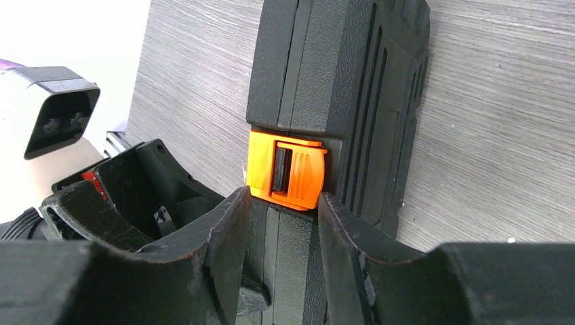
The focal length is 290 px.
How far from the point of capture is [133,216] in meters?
0.189

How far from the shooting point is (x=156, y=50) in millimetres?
483

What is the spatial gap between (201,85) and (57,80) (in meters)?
0.277

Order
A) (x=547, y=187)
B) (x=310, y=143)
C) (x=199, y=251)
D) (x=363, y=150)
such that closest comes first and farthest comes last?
(x=199, y=251) < (x=310, y=143) < (x=363, y=150) < (x=547, y=187)

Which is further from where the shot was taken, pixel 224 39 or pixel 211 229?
pixel 224 39

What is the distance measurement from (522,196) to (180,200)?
0.818ft

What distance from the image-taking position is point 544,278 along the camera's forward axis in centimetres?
3.2

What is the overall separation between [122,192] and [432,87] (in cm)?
24.6

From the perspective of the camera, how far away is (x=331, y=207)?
0.115 metres

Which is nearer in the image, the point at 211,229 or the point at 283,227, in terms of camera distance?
the point at 211,229

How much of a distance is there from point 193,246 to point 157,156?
152mm

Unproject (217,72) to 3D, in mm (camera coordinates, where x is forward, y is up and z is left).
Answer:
(398, 124, 97)

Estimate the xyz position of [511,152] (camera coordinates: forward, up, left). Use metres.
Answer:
(0.213, 0.008, -0.163)

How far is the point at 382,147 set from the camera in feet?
0.627

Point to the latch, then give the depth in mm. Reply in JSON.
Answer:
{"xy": [286, 170], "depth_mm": 156}

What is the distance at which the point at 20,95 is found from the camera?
142 millimetres

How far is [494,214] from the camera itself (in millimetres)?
221

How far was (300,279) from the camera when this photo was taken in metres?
0.159
